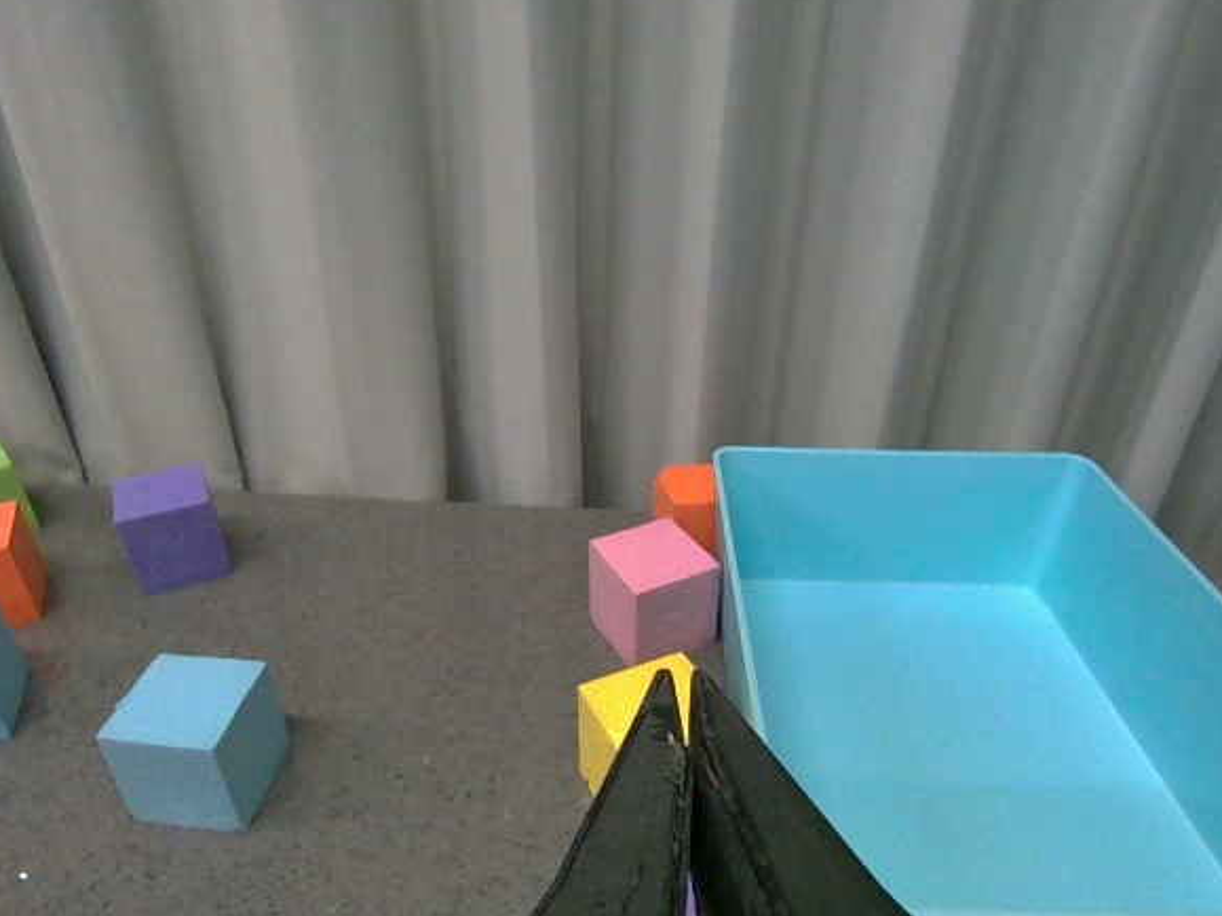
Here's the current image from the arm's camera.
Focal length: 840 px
Q1. How far does the purple cube located at <169, 526> extend at its longest? (in millimeters) Tell me briefly.
A1. 82 millimetres end to end.

